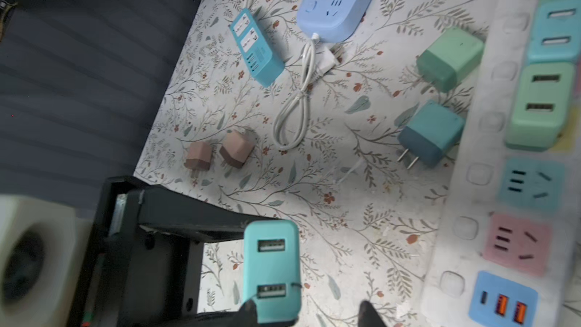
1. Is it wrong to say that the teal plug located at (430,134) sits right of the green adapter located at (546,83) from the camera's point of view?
Yes
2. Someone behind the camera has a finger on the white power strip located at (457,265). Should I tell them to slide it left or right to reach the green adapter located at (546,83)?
Right
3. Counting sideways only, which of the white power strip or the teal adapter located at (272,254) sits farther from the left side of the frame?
The white power strip
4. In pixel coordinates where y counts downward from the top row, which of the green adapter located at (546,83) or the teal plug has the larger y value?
The teal plug
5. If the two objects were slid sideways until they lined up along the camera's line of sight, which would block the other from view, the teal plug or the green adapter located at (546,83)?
The green adapter
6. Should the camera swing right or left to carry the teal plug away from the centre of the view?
Left
